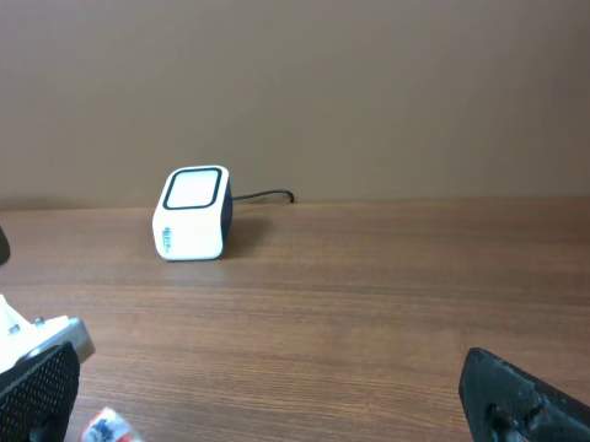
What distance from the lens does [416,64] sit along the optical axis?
0.527 m

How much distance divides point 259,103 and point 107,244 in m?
0.306

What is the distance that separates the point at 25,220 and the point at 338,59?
23.79 inches

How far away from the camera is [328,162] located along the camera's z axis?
608 millimetres

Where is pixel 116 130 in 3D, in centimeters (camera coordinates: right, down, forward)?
(-29.2, -14.8, 63.1)

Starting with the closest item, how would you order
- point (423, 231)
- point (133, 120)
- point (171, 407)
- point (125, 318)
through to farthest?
1. point (171, 407)
2. point (125, 318)
3. point (423, 231)
4. point (133, 120)

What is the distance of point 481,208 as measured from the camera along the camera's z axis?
0.575m

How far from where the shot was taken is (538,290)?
0.403m

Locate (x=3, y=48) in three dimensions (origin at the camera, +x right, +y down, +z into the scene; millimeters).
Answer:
(-458, -271, 589)

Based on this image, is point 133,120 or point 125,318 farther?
point 133,120

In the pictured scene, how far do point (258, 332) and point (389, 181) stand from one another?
33.3 cm

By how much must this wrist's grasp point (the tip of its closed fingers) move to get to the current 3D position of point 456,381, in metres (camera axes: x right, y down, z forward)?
(0.129, 0.088, 0.218)

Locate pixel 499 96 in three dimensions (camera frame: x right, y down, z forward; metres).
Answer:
(0.265, -0.162, 0.532)

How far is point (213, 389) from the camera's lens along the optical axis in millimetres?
320

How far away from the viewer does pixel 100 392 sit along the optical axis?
0.323m

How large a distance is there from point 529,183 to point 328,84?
1.036 ft

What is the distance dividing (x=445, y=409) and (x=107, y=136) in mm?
608

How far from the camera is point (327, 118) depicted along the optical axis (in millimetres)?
577

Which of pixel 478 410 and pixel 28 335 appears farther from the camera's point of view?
pixel 28 335

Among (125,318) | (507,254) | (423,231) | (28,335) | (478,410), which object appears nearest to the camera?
(478,410)

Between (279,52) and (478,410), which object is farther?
(279,52)

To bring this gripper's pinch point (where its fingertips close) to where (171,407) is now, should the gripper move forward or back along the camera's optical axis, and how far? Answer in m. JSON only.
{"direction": "forward", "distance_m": 0.211}

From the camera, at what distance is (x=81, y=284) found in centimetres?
47.9

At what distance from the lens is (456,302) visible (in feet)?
1.300

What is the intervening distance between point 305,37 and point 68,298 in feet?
1.454

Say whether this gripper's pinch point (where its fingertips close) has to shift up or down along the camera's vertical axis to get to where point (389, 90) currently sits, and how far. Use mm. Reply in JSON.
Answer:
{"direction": "up", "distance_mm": 211}

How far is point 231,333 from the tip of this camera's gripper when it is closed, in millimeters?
300
